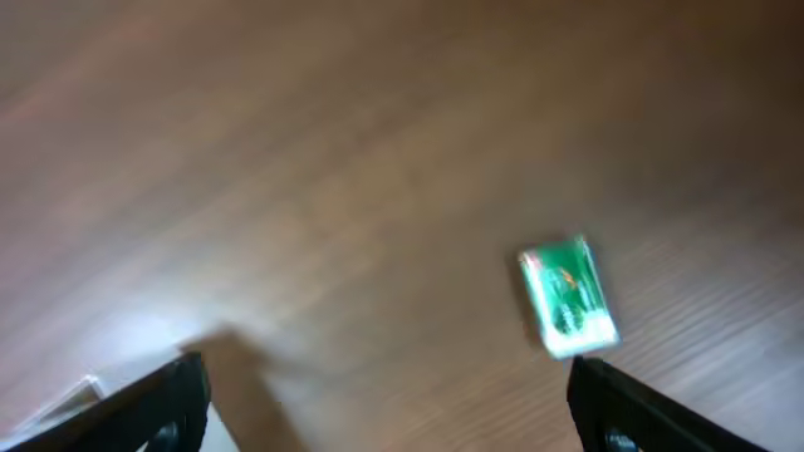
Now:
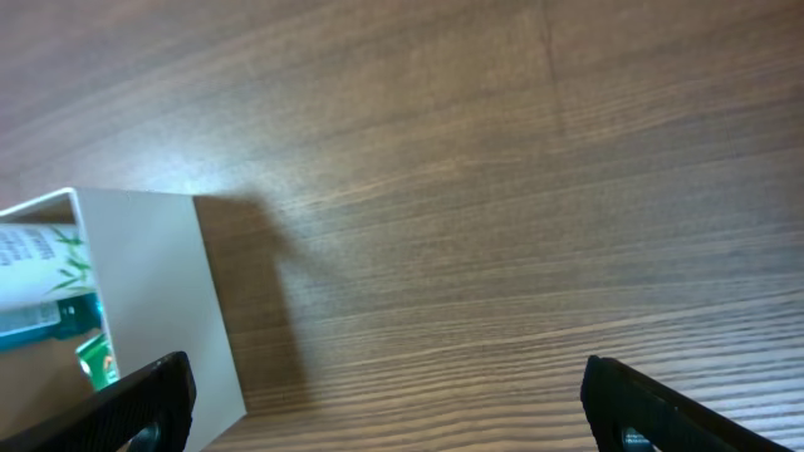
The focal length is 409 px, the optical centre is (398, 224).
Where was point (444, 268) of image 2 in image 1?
[389, 334]
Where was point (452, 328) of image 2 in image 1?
[411, 377]
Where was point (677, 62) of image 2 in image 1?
[491, 147]
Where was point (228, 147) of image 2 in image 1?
[198, 298]
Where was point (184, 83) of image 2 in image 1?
[148, 260]
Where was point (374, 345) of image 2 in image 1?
[358, 413]
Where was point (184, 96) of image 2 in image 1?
[151, 269]
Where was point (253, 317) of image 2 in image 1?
[256, 426]
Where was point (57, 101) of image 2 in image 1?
[39, 306]
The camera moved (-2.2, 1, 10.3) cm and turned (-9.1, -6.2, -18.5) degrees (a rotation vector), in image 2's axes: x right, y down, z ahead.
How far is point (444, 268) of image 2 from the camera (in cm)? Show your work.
Same point in image 1: (389, 334)
Lens distortion: small
Corrected for the turn = (389, 334) rotated by (9.1, 6.2, 18.5) degrees = (409, 266)
Disparity in x = 409 - 444 = -35 px
Pixels from centre = 409 - 398 = 11 px
Depth = (focal length * move right - pixels from centre * move ahead) / disparity = (409 * (-2.2) - 11 * 10.3) / (-35) = (-899.8 - 113.3) / (-35) = -1013.1 / (-35) = 28.9 cm
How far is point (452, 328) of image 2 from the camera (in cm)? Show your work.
Same point in image 1: (411, 377)
Lens distortion: small
Corrected for the turn = (411, 377) rotated by (9.1, 6.2, 18.5) degrees = (416, 311)
Disparity in x = 416 - 452 = -36 px
Pixels from centre = 416 - 398 = 18 px
Depth = (focal length * move right - pixels from centre * move ahead) / disparity = (409 * (-2.2) - 18 * 10.3) / (-36) = (-899.8 - 185.4) / (-36) = -1085.2 / (-36) = 30.1 cm
